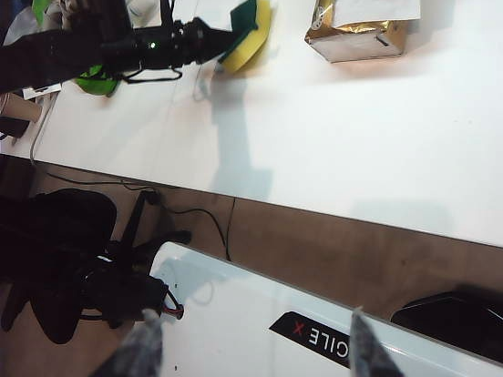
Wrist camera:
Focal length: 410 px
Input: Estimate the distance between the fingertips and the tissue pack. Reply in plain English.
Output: The gap between the jaw tips and the tissue pack is about 36.5 cm.
